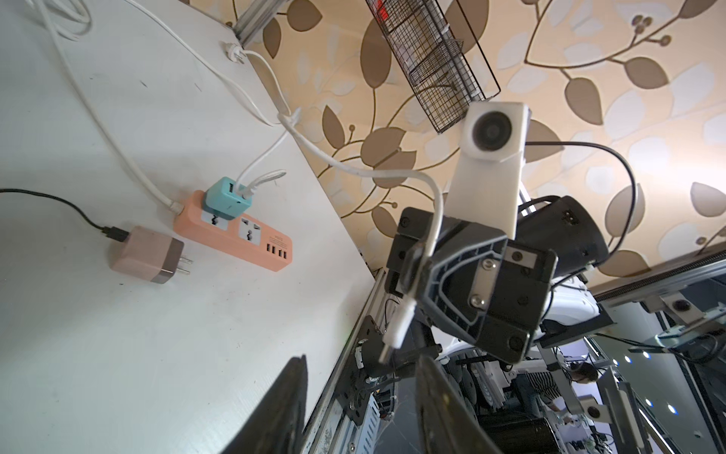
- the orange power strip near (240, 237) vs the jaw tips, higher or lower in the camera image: higher
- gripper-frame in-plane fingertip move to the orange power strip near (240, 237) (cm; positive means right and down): (-16.0, 7.6)
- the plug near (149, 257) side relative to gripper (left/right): left
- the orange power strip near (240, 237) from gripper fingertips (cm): 29.1
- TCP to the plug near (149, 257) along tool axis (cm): 14.5
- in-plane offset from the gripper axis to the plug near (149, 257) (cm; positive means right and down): (-20.6, 4.9)
